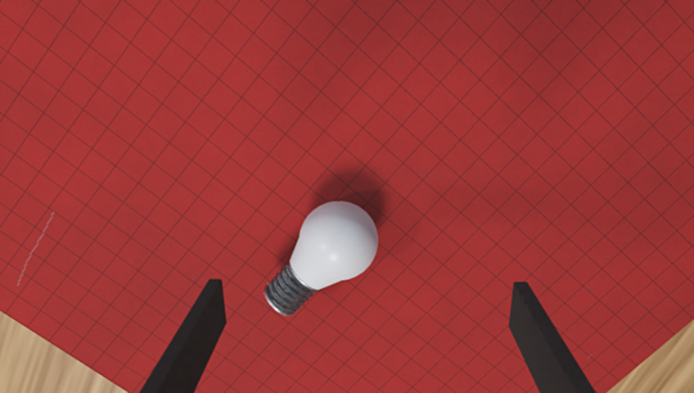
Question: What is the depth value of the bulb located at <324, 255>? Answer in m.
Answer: 0.147 meters

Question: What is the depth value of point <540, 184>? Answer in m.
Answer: 0.168 meters

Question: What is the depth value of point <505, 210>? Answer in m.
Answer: 0.170 meters

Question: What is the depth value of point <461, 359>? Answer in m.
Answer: 0.188 meters

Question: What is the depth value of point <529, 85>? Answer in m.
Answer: 0.158 meters

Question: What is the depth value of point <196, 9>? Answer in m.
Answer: 0.150 meters

